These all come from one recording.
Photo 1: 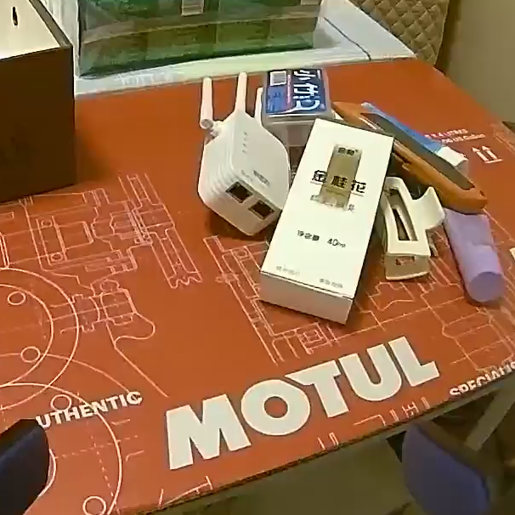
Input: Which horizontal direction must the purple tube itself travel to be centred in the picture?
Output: Left
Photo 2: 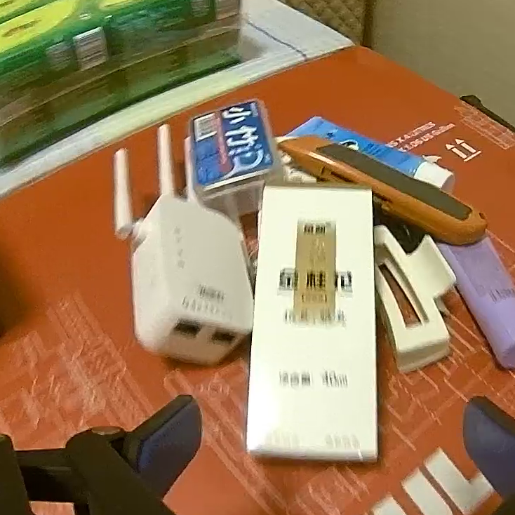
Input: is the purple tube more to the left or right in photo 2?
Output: Right
